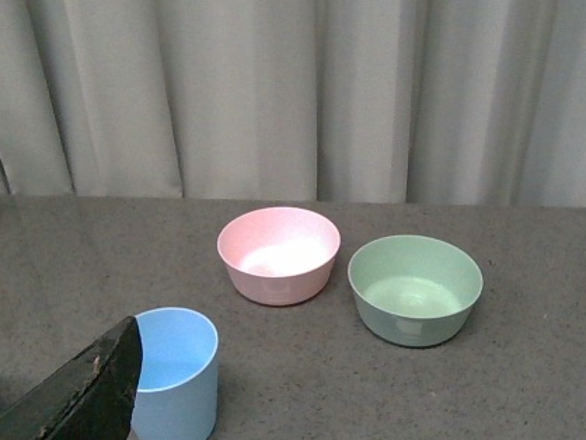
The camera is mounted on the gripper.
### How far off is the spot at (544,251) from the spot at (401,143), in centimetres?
20.1

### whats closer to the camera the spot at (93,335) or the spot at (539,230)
spot at (93,335)

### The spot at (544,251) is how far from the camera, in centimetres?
59.9

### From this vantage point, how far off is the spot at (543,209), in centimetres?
67.6

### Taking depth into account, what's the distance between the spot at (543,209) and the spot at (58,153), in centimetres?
60.4

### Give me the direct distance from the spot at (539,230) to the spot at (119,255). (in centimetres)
47.3

